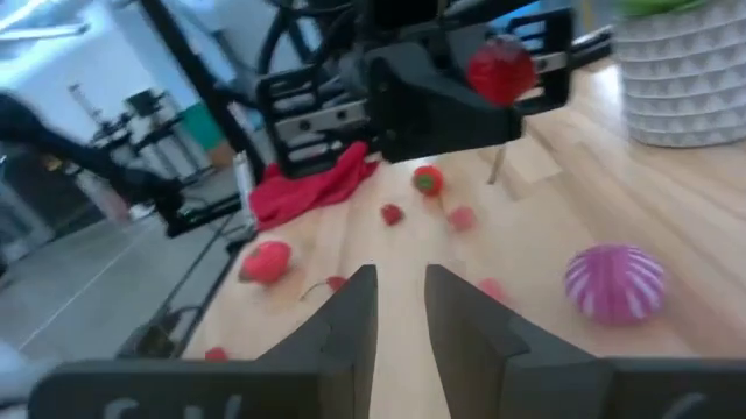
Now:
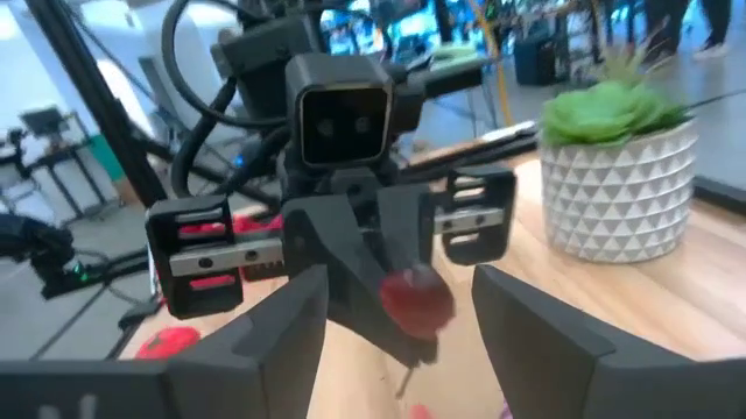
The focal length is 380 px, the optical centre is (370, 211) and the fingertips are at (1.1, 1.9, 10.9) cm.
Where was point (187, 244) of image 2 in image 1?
[285, 115]
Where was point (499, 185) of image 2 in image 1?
[558, 29]
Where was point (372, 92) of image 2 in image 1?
out of view
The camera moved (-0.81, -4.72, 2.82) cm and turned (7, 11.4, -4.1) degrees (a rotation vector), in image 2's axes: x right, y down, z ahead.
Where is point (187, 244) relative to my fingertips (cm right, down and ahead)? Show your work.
Match in image 1: (285, 115)
Lens distortion: small
Without the rotation = (285, 115) rotated by (-7, -11.4, 4.1) degrees = (210, 150)
Disparity in y = 150 - 244 = -94 px
Pixels from centre = 150 - 211 = -61 px
Depth = (focal length * move down - pixels from centre * move ahead) / disparity = (380 * (-4.72) - (-61) * 2.82) / (-94) = (-1793.6 - (-172.02)) / (-94) = -1621.58 / (-94) = 17.3 cm
Right of the camera = (x - centre x) * depth / focal length = (187 - 370) * 17.3 / 380 = -8.3 cm
Down from the camera = (y - centre y) * depth / focal length = (244 - 211) * 17.3 / 380 = 1.5 cm
Offset = (right, down, depth) - fingertips = (-8.3, 1.5, 17.3) - (1.1, 1.9, 10.9) = (-9.4, -0.4, 6.4) cm
Between the fingers? no
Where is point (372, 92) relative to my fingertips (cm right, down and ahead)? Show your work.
Match in image 1: out of view, so can't triangulate
Estimated depth ~ 17.9 cm
Right of the camera = (x - centre x) * depth / focal length = (372 - 370) * 17.9 / 380 = 0.1 cm
Down from the camera = (y - centre y) * depth / focal length = (92 - 211) * 17.9 / 380 = -5.6 cm
Offset = (right, down, depth) - fingertips = (0.1, -5.6, 17.9) - (1.1, 1.9, 10.9) = (-1.0, -7.5, 7.0) cm
Between the fingers? no
